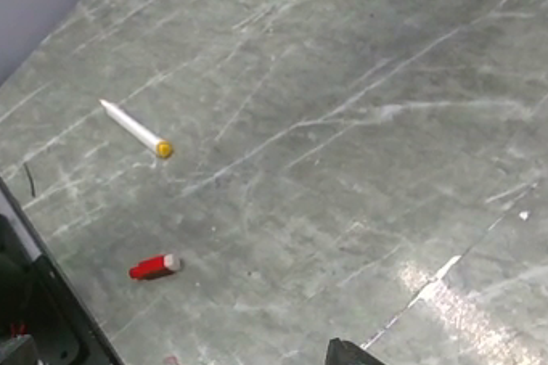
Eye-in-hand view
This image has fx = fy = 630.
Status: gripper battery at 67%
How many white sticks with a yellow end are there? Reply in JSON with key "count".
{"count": 1}

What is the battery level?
67%

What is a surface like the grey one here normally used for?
Putting things on

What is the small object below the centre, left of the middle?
A small red cylinder with a pale end

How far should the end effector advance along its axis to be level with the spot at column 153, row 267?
22.7 cm

